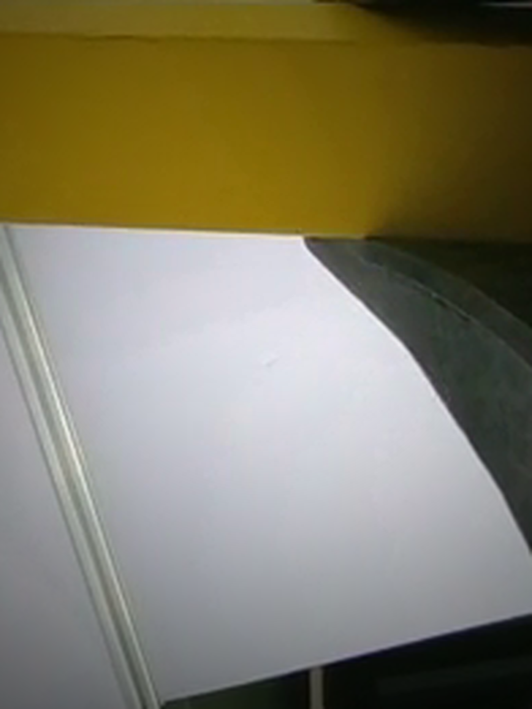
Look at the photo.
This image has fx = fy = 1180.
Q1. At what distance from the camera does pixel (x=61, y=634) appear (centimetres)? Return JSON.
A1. {"value_cm": 113.6}

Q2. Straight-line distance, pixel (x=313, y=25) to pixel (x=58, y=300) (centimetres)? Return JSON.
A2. {"value_cm": 102.6}

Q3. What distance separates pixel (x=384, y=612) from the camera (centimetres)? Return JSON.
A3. {"value_cm": 129.9}

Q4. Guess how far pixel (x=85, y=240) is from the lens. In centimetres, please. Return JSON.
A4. {"value_cm": 109.0}

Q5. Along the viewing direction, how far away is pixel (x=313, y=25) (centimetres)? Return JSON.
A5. {"value_cm": 11.0}

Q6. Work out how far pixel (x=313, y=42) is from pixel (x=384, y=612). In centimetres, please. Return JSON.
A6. {"value_cm": 123.2}

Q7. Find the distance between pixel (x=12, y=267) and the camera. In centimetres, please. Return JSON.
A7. {"value_cm": 109.5}

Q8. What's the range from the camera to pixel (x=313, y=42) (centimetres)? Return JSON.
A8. {"value_cm": 10.6}

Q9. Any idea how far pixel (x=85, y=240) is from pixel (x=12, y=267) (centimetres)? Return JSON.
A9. {"value_cm": 7.4}

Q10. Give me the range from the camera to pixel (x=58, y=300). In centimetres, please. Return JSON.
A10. {"value_cm": 111.5}

